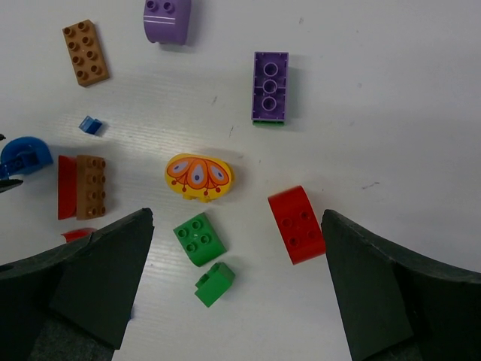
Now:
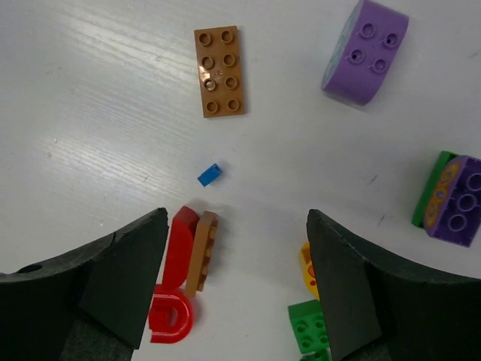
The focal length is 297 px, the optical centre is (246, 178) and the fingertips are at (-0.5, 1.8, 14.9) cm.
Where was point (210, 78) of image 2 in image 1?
[76, 55]
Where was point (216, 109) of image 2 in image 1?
[84, 74]
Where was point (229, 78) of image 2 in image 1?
[88, 52]
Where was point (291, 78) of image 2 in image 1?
[136, 44]
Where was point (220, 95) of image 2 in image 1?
[85, 65]
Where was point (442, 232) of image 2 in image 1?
[260, 112]
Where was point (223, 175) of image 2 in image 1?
[103, 126]
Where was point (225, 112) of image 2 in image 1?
[91, 76]
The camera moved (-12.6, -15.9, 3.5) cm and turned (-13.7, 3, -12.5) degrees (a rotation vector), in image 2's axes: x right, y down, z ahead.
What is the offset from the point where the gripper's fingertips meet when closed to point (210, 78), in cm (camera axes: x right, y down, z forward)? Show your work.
In image 1: (76, 55)
Lens distortion: small
Corrected for the turn = (76, 55) rotated by (13.7, -3, 12.5) degrees = (70, -91)
Shift in y = -91 - 78 = -169 px
Pixels from centre = -91 - 178 = -269 px
Depth = (focal length * move down - pixels from centre * move ahead) / shift = (297 * (-15.9) - (-269) * 3.5) / (-169) = (-4722.3 - (-941.5)) / (-169) = -3780.8 / (-169) = 22.4 cm
Right of the camera = (x - centre x) * depth / focal length = (210 - 246) * 22.4 / 297 = -2.7 cm
Down from the camera = (y - centre y) * depth / focal length = (78 - 178) * 22.4 / 297 = -7.5 cm
Offset = (right, down, depth) - fingertips = (-2.7, -7.5, 22.4) - (-0.5, 1.8, 14.9) = (-2.2, -9.3, 7.5) cm
If I closed now, would that point be between the fingertips? no
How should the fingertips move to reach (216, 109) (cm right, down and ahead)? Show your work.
In image 1: (84, 74)
Lens distortion: small
Corrected for the turn = (84, 74) rotated by (13.7, -3, 12.5) degrees = (78, -62)
Shift in y = -62 - 109 = -171 px
Pixels from centre = -62 - 178 = -240 px
Depth = (focal length * move down - pixels from centre * move ahead) / shift = (297 * (-15.9) - (-240) * 3.5) / (-171) = (-4722.3 - (-840)) / (-171) = -3882.3 / (-171) = 22.7 cm
Right of the camera = (x - centre x) * depth / focal length = (216 - 246) * 22.7 / 297 = -2.3 cm
Down from the camera = (y - centre y) * depth / focal length = (109 - 178) * 22.7 / 297 = -5.3 cm
Offset = (right, down, depth) - fingertips = (-2.3, -5.3, 22.7) - (-0.5, 1.8, 14.9) = (-1.8, -7.1, 7.8) cm
If I closed now, would that point be between the fingertips? no
